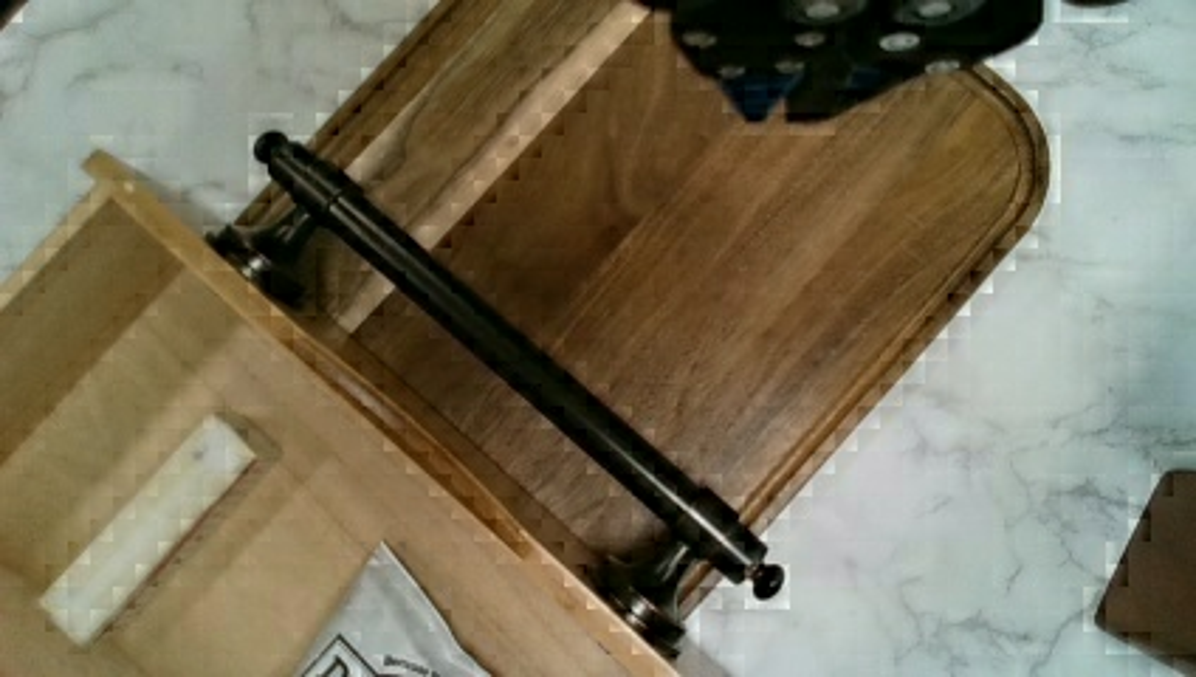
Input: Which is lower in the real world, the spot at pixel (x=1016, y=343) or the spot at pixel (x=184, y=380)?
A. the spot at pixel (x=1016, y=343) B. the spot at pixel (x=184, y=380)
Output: A. the spot at pixel (x=1016, y=343)
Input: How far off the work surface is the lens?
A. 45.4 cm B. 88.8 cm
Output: A. 45.4 cm
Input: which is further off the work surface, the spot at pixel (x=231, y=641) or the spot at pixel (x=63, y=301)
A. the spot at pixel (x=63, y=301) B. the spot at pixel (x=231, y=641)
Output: A. the spot at pixel (x=63, y=301)
